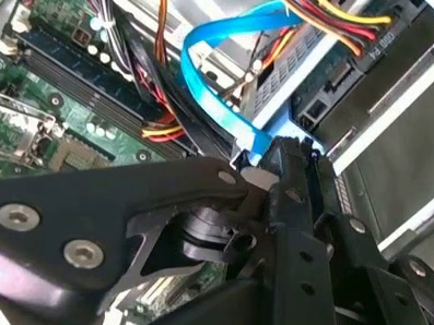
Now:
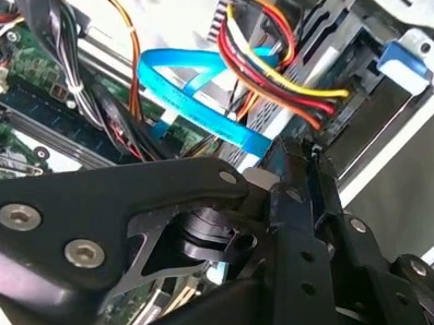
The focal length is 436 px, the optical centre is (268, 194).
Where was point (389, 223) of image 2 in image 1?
[401, 179]
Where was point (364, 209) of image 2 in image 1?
[374, 170]
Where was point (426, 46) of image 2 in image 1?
out of view
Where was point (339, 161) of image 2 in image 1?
[372, 94]
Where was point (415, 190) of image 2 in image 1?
[428, 147]
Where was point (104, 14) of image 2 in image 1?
out of view
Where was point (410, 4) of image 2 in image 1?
out of view
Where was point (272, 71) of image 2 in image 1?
out of view
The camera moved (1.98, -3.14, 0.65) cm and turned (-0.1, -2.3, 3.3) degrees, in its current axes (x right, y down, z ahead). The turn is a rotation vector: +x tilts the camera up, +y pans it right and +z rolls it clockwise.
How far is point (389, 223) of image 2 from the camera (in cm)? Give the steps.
In image 1: (401, 179)
Lens distortion: small
Corrected for the turn = (401, 179) rotated by (0.1, 2.3, -3.3) degrees = (419, 170)
Shift in y = 170 − 223 = -53 px
Pixels from centre = 170 − 194 = -24 px
Depth = (focal length × move down − pixels from centre × move ahead) / shift = (436 × (-3.14) − (-24) × 0.65) / (-53) = (-1369.04 − (-15.6)) / (-53) = -1353.44 / (-53) = 25.5 cm
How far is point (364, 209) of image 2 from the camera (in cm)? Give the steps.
In image 1: (374, 170)
Lens distortion: small
Corrected for the turn = (374, 170) rotated by (0.1, 2.3, -3.3) degrees = (391, 162)
Shift in y = 162 − 209 = -47 px
Pixels from centre = 162 − 194 = -32 px
Depth = (focal length × move down − pixels from centre × move ahead) / shift = (436 × (-3.14) − (-32) × 0.65) / (-47) = (-1369.04 − (-20.8)) / (-47) = -1348.24 / (-47) = 28.7 cm
